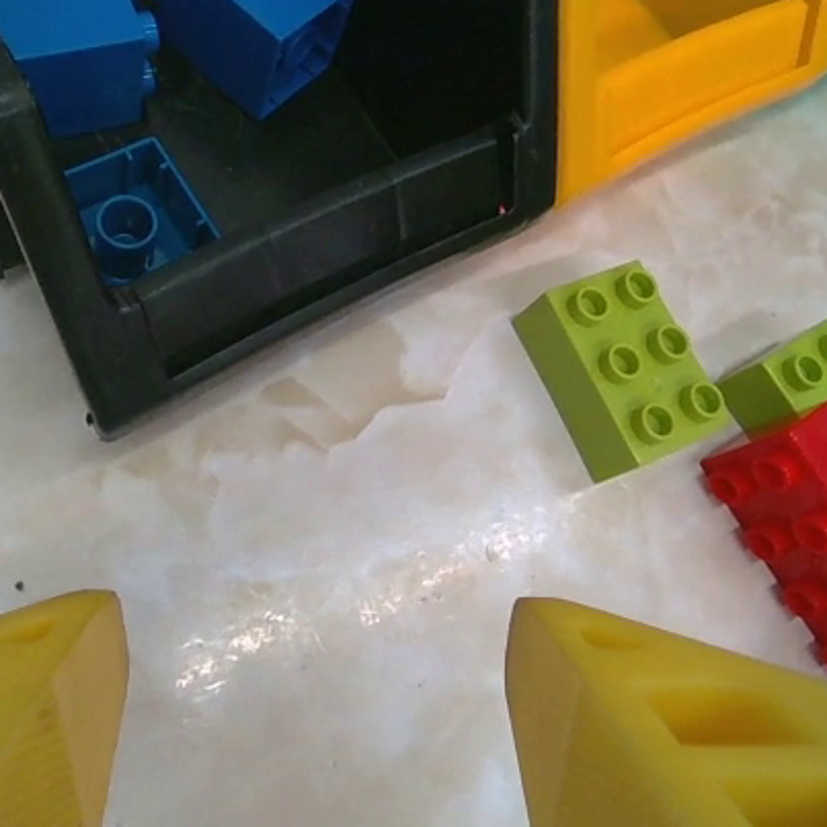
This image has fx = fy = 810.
After a horizontal flip of the image, would the lime green brick at (614, 360) sit on the right side of the blue brick at (253, 5)?
no
Going left to right through the image, is the lime green brick at (614, 360) the first of the lime green brick at (614, 360) and the blue brick at (253, 5) you would count?
no
